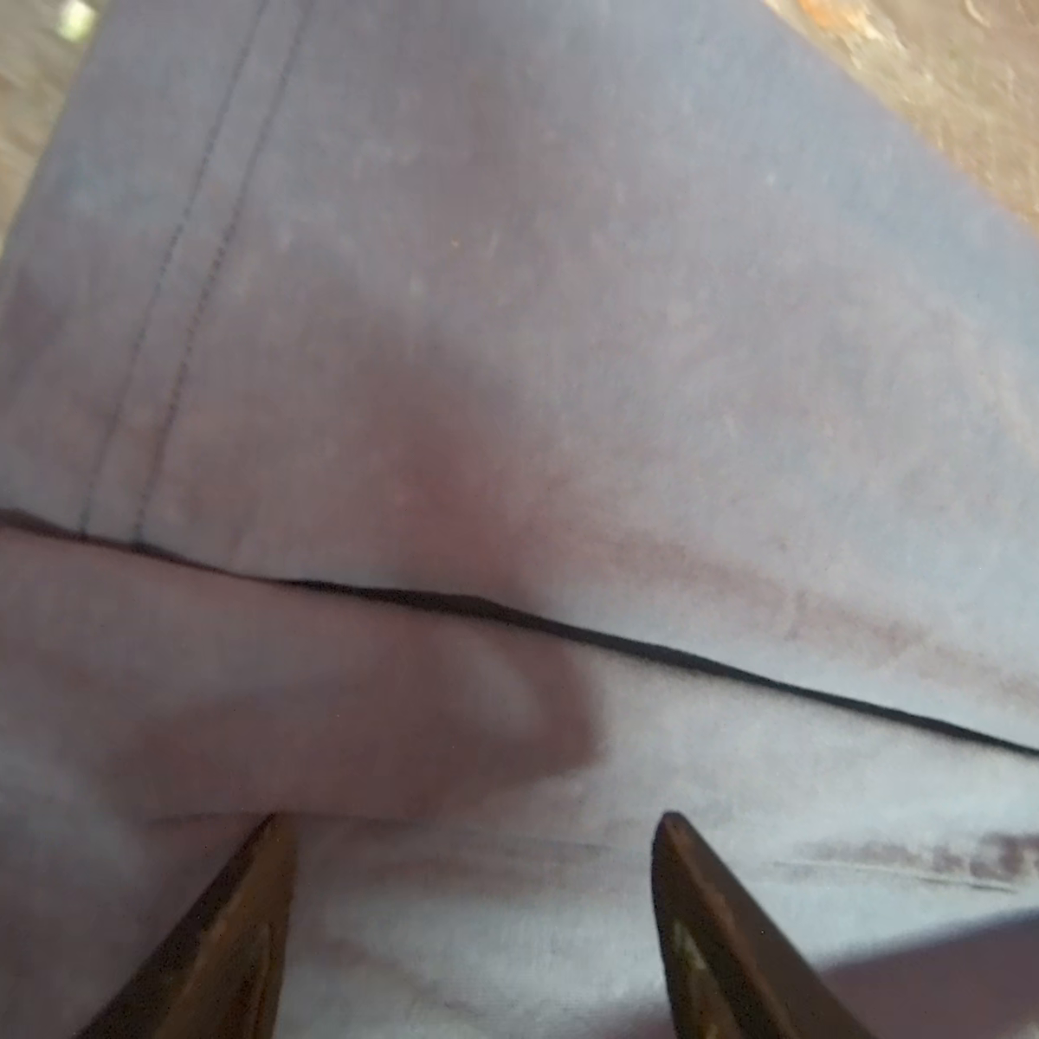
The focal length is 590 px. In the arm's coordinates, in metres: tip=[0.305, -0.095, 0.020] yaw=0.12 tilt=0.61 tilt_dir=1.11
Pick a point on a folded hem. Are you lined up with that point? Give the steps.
Folded hem: pixel (185, 682)
Going straight down, the gripper lands at: (441, 819)
Gap right in the picture ≈ -0.042 m
Gap up in the picture ≈ 0.027 m
Picture right, in the arm's axes = (cos(yaw), sin(yaw)) = (cos(0.12), sin(0.12)) = (0.993, 0.120)
Picture up, in the arm's axes = (-sin(yaw), cos(yaw)) = (-0.120, 0.993)
Move = gap right * picture right + gap up * picture up = -0.042 * (0.993, 0.120) + 0.027 * (-0.120, 0.993) = (-0.045, 0.022) m
Goal = tip + move = (0.305, -0.095) + (-0.045, 0.022) = (0.260, -0.073) m
Length of the move = sqrt((-0.045)^2 + 0.022^2) = 0.050 m
Lined up (within 0.02 m)? 0.050 >= 0.02, so no
